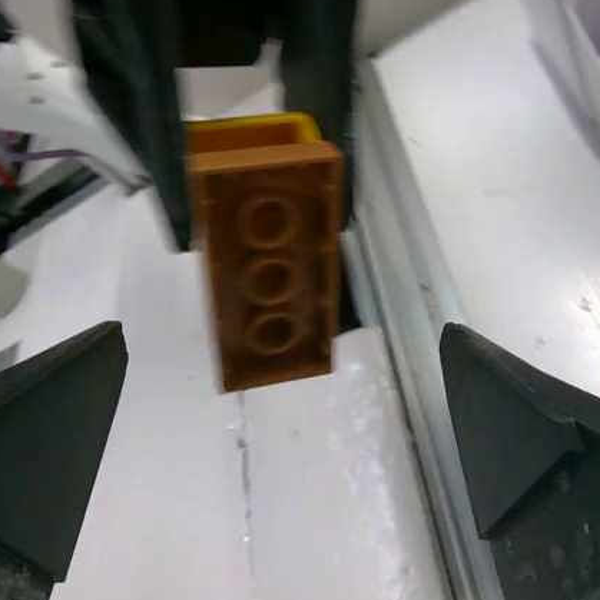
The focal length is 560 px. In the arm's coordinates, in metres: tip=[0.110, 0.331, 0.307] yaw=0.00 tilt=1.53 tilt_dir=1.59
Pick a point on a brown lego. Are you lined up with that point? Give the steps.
Brown lego: pixel (267, 201)
Spot straight below the gripper: (280, 334)
Gap right in the image ~ 0.020 m, after correcting for the viewing angle (in raw pixels, the point is left of the landing spot)
Gap up in the image ~ 0.008 m
Image right, in the arm's axes = (cos(yaw), sin(yaw)) = (cos(0.00), sin(0.00)) = (1.000, 0.000)
Image up, in the arm's axes = (-sin(yaw), cos(yaw)) = (0.000, 1.000)
Move = gap right * image right + gap up * image up = 0.020 * (1.000, 0.000) + 0.008 * (0.000, 1.000) = (0.020, 0.008) m
Target = tip + move = (0.110, 0.331) + (0.020, 0.008) = (0.130, 0.339) m
Length of the move = sqrt(0.020**2 + 0.008**2) = 0.022 m
Lined up (within 0.02 m)? 0.022 >= 0.02, so no
